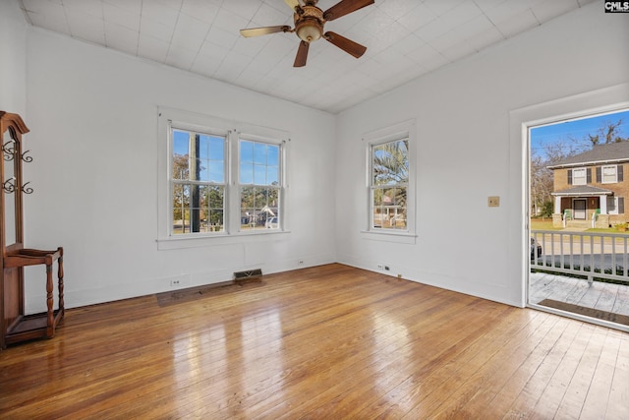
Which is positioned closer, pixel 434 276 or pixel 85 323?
pixel 85 323

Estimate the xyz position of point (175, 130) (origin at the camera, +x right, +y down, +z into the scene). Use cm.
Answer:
(-201, -115, 384)

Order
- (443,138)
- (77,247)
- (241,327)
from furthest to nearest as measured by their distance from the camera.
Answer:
(443,138) → (77,247) → (241,327)

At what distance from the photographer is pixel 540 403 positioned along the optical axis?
61.3 inches

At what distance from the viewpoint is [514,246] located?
307 centimetres

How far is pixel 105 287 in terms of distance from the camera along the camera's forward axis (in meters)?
3.23

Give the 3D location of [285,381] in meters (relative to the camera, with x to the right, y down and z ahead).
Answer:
(-0.19, 1.14, 1.77)

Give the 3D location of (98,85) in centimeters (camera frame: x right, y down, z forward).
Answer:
(-260, -151, 321)

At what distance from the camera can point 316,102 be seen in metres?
4.96

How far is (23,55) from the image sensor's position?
276 centimetres

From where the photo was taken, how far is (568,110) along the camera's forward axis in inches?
107

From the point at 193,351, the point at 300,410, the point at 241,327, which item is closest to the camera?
the point at 300,410

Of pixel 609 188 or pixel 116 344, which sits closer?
pixel 116 344

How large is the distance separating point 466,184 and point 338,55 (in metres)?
2.37

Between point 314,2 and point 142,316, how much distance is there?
3.47m

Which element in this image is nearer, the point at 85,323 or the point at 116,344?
the point at 116,344

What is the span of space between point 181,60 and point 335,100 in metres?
2.55

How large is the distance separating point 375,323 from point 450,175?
2.29m

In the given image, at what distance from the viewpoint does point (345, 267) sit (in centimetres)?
514

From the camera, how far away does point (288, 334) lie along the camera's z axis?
7.97ft

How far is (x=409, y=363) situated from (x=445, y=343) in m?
0.49

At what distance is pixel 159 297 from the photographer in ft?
11.2

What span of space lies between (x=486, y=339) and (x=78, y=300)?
431cm
